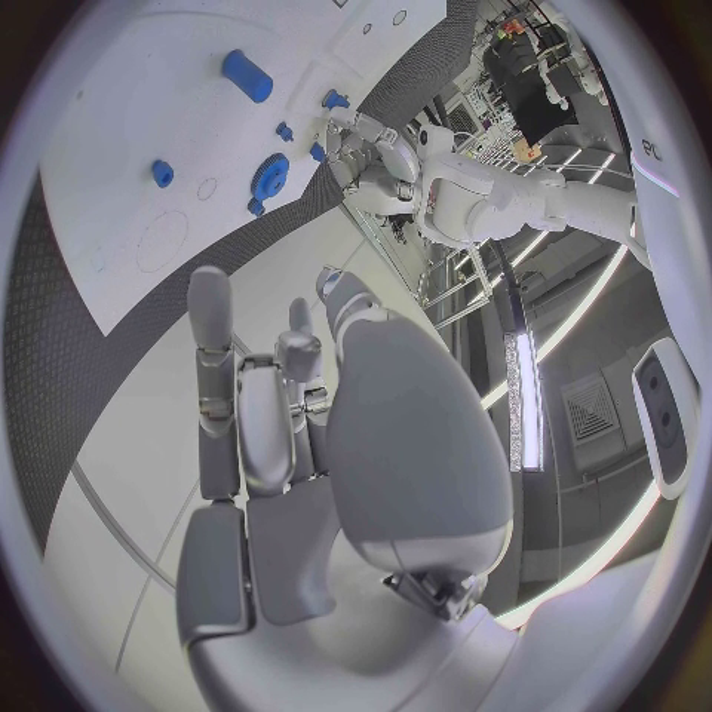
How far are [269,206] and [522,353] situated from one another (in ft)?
2.61

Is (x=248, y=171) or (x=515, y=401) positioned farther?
(x=515, y=401)

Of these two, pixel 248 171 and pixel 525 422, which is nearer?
pixel 248 171

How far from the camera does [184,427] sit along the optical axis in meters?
0.78

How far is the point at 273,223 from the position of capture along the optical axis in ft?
1.29

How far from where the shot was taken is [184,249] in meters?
0.19

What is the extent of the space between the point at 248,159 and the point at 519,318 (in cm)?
82.4

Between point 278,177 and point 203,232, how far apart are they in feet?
0.38

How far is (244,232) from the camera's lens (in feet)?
1.00

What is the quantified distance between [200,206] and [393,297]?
1219 mm

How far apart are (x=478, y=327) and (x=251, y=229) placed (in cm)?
303.5

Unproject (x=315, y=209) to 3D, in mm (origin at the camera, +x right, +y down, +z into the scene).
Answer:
(-108, -369, 561)

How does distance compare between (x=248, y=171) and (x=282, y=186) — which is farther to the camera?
(x=282, y=186)

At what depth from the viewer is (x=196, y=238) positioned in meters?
0.20

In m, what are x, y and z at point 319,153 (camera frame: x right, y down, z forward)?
(-0.049, -0.266, 0.262)

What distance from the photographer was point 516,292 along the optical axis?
579mm

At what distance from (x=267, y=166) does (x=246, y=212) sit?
8.2 cm

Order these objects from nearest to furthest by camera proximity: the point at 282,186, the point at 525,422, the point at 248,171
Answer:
the point at 248,171 < the point at 282,186 < the point at 525,422

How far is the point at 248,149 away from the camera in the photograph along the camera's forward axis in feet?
0.52

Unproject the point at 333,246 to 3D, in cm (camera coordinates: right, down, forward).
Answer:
(-11.1, -58.2, 125.6)

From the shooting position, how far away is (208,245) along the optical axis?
0.760ft

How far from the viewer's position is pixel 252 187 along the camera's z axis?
0.22 metres

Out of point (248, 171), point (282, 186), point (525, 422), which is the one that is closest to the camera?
point (248, 171)
